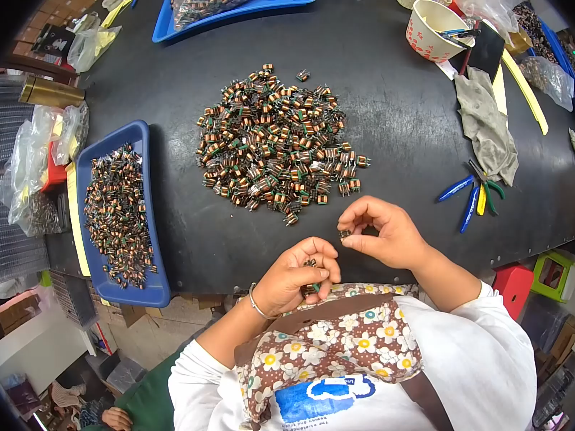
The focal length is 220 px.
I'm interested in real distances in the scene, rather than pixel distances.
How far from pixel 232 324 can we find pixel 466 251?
1.341 feet

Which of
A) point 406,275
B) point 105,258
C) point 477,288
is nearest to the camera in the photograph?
point 477,288

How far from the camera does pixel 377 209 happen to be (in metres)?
0.237

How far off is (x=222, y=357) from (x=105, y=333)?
1940 millimetres

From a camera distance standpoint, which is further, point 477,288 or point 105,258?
point 105,258

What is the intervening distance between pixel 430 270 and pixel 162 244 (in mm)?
425

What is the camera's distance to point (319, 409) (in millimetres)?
136

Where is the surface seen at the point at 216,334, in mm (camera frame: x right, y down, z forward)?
(-102, 167, 268)

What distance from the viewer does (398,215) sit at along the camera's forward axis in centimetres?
22.9

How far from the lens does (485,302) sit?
201mm

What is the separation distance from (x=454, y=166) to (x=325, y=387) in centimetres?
36.8

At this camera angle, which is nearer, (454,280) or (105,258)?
(454,280)

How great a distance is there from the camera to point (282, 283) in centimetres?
25.0

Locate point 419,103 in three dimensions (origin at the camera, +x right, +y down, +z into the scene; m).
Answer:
(0.213, -0.187, 0.281)

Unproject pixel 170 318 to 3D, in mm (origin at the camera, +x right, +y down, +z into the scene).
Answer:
(-765, 654, 1166)

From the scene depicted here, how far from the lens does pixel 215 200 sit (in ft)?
1.086

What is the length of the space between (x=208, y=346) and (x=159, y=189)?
0.269m

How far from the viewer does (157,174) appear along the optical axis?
0.336m

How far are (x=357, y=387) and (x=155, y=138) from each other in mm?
456

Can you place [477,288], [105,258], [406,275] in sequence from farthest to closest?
[105,258], [406,275], [477,288]

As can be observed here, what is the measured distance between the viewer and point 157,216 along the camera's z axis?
1.130 ft

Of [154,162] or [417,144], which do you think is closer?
[417,144]

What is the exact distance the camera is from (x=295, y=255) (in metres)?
0.285
